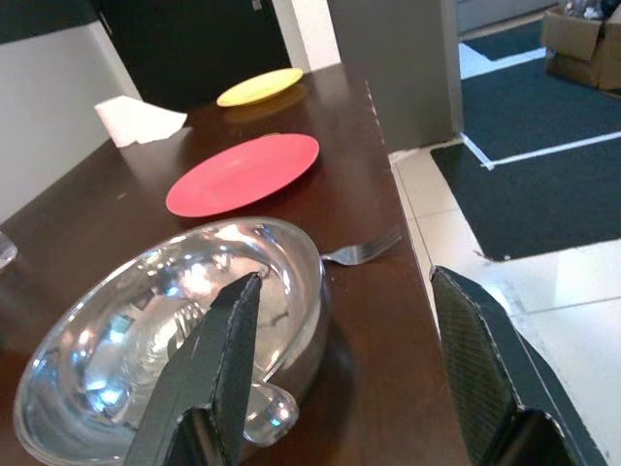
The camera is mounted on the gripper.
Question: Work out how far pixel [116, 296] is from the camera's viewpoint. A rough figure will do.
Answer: 26 cm.

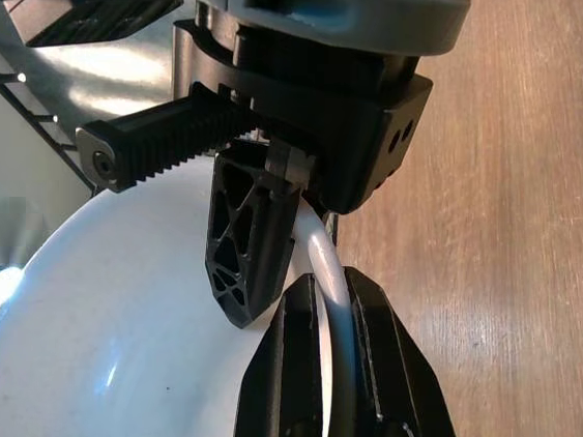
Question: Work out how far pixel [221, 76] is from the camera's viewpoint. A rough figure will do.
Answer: 10 cm.

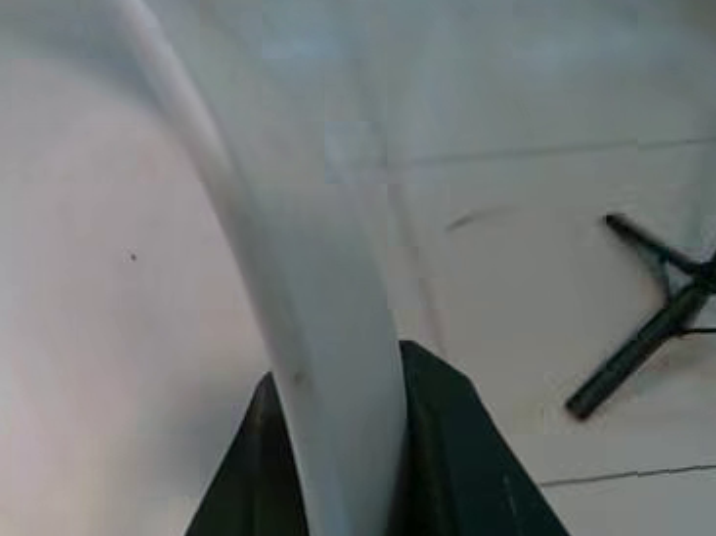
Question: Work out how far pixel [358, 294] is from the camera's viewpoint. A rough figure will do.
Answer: 8 cm.

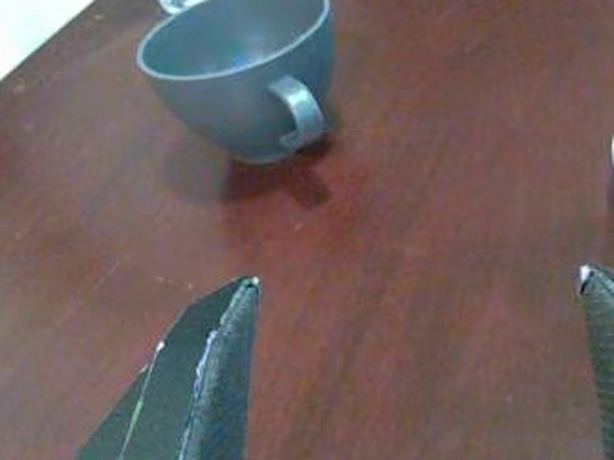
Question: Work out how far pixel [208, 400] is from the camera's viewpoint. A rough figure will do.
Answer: 8 cm.

